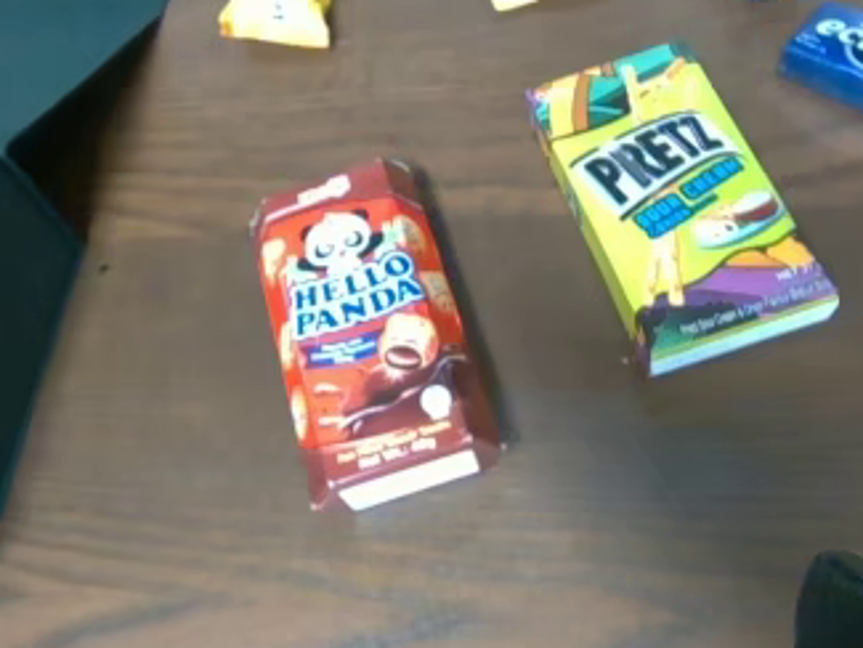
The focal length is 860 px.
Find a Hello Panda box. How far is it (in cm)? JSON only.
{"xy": [391, 418], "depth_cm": 33.1}
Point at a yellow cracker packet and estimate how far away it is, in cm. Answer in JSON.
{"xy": [274, 14], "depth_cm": 47.9}
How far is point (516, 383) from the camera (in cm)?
37.3
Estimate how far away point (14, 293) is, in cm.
40.0
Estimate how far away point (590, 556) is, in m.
0.34
